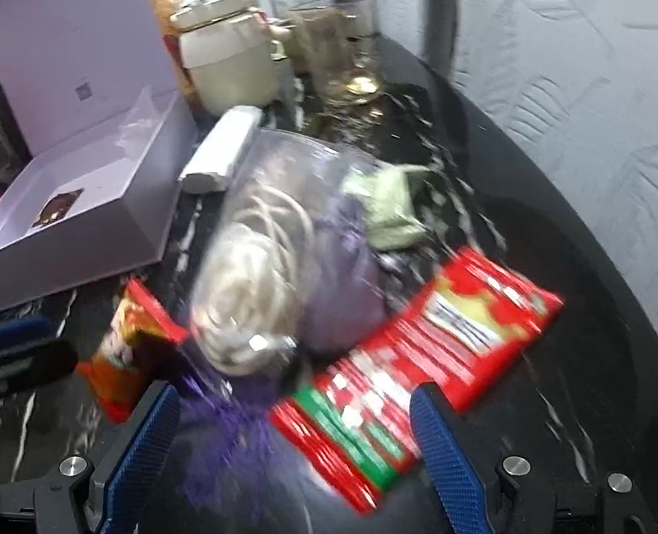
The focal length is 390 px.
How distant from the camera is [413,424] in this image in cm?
11.1

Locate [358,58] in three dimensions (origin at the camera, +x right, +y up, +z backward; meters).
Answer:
(0.032, 0.201, -0.336)

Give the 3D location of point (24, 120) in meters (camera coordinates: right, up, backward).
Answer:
(-0.371, 0.188, -0.347)

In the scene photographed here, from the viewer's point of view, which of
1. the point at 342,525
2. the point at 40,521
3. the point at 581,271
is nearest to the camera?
the point at 40,521

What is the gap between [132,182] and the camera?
233 millimetres

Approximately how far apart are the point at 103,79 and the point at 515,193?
42.0 centimetres

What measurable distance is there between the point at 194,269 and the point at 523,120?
320 mm

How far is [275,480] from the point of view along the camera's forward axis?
14.1cm

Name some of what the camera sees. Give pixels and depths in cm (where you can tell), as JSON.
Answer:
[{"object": "purple tassel", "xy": [227, 432], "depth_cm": 15.7}, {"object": "long red packet", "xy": [420, 362], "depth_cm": 15.7}, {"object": "green wrapper", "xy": [391, 204], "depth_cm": 21.9}, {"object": "cord bag", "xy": [259, 267]}]

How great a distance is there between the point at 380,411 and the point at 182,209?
23.0cm

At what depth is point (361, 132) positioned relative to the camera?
1.079ft

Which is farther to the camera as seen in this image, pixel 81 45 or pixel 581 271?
pixel 81 45

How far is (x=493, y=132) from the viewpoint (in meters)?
0.299

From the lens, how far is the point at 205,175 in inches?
11.61

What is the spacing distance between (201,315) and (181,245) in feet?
0.368

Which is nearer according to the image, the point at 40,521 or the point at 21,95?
the point at 40,521

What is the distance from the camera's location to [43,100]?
0.340 metres

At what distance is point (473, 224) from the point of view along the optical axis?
0.224 meters
